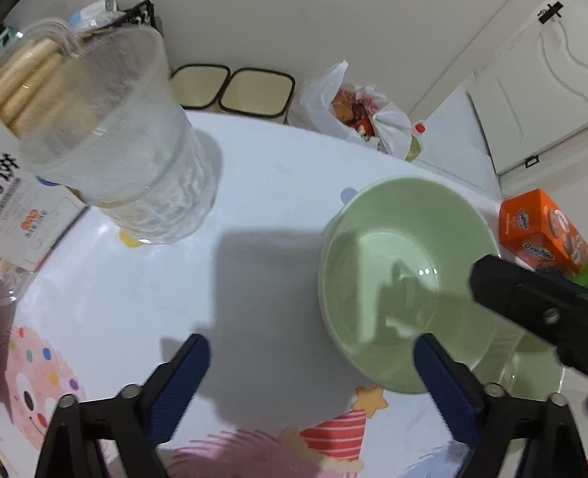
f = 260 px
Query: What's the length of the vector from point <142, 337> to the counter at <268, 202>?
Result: ~0.130 metres
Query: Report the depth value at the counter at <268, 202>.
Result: Somewhere near 0.181 metres.
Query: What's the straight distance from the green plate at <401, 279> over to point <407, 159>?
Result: About 0.841 metres.
